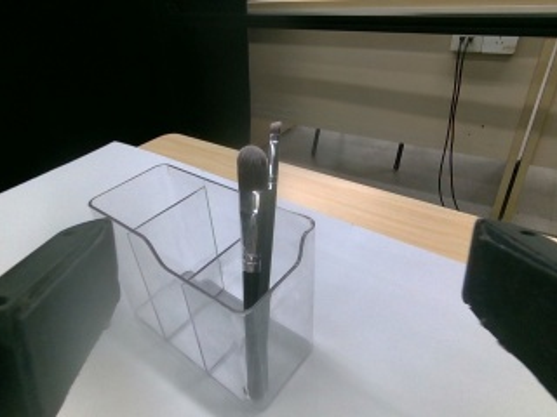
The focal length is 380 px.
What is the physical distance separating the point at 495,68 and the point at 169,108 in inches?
39.53

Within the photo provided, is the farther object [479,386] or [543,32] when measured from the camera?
[543,32]

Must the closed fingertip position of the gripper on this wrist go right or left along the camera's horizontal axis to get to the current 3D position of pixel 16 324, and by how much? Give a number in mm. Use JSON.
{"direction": "left", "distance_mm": 42}

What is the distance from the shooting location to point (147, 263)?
8.02 inches

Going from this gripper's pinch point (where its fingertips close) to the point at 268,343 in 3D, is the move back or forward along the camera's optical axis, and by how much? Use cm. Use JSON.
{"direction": "forward", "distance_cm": 7.8}

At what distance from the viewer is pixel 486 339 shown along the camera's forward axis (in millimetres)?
247

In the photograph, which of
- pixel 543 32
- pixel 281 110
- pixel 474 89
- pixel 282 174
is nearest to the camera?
pixel 282 174

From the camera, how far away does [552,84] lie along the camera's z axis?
1.131 metres

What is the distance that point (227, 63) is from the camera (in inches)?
48.80

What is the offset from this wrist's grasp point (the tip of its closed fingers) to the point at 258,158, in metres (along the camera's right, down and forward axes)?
(-0.013, -0.033, 0.093)

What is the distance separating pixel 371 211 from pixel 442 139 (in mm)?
1102

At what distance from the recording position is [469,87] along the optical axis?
48.95 inches

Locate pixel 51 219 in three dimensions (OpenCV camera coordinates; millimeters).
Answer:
(-243, 12, 389)

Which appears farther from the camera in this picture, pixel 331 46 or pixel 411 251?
pixel 331 46

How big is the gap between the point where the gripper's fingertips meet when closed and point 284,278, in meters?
0.075

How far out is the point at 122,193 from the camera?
9.32 inches

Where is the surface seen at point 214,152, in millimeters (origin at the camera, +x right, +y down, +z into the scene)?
(-94, -83, 551)

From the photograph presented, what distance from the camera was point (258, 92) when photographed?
1696 mm

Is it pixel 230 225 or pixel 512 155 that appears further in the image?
pixel 512 155

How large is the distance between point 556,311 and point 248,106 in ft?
4.536

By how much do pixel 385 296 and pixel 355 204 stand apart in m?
0.157

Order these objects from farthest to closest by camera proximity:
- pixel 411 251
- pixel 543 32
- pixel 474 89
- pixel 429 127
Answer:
pixel 429 127 → pixel 474 89 → pixel 543 32 → pixel 411 251

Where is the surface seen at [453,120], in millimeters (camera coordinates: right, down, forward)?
(576, -291, 1280)

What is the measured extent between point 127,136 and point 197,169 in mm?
683

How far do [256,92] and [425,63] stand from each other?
72.8cm

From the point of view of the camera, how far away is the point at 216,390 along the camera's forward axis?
22.7cm

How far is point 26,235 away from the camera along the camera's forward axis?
0.367m
